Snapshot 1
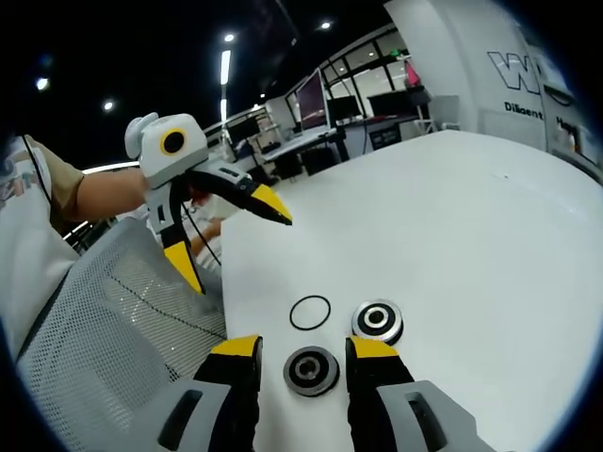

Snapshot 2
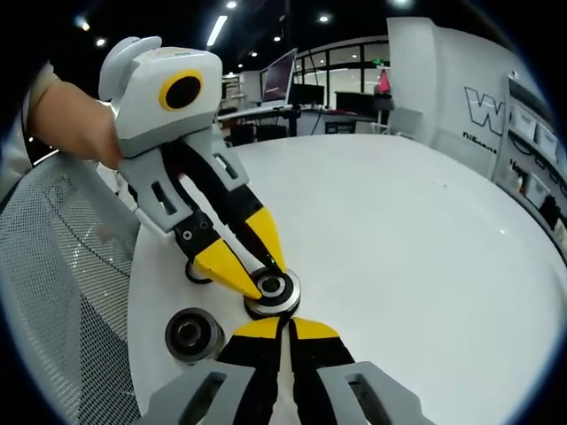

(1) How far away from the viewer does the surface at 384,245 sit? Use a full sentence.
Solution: The photo places the surface at 384,245 at a depth of 18.5cm.
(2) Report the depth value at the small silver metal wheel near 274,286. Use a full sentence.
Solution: The distance between the lens and the small silver metal wheel near 274,286 is 13.0cm.
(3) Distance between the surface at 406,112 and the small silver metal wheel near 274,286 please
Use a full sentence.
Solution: The distance from the surface at 406,112 to the small silver metal wheel near 274,286 is 239.0cm.
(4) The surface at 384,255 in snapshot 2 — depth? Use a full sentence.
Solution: The surface at 384,255 in snapshot 2 is at a depth of 17.4cm.
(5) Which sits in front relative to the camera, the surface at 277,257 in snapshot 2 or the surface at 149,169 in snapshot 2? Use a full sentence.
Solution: From the camera's viewpoint, the closer of the surface at 277,257 in snapshot 2 and the surface at 149,169 in snapshot 2 is the surface at 149,169 in snapshot 2.
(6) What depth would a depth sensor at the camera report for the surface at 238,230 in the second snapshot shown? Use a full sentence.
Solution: From where the picture was taken, the surface at 238,230 in the second snapshot shown is about 13.5cm away.
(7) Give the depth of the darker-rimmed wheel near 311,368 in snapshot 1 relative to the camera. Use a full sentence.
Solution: The distance from the camera to the darker-rimmed wheel near 311,368 in snapshot 1 is 12.7cm.
